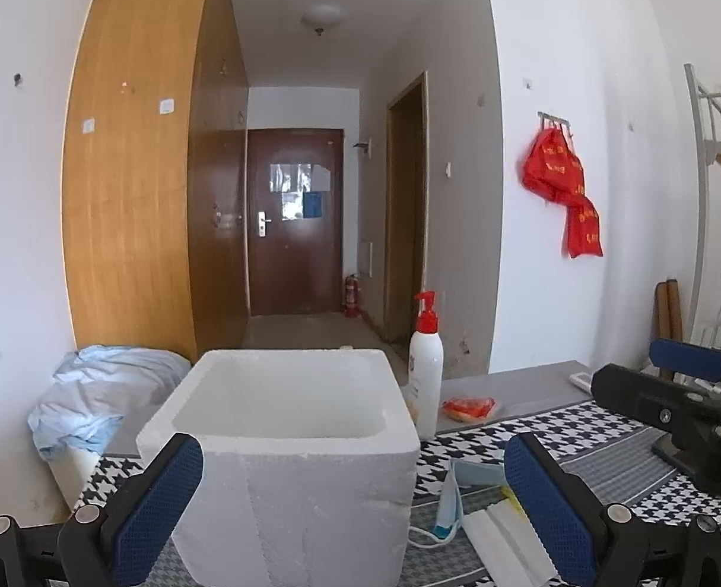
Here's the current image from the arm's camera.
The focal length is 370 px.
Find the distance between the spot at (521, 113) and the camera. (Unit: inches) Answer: ~54.3 inches.
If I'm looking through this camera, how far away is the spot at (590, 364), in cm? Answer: ~175.0 centimetres.
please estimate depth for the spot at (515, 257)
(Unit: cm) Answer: ~150.1 centimetres.
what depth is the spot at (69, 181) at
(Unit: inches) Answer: ~43.7 inches.
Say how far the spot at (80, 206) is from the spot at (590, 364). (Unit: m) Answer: ~2.636 metres.
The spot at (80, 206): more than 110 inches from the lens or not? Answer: No.
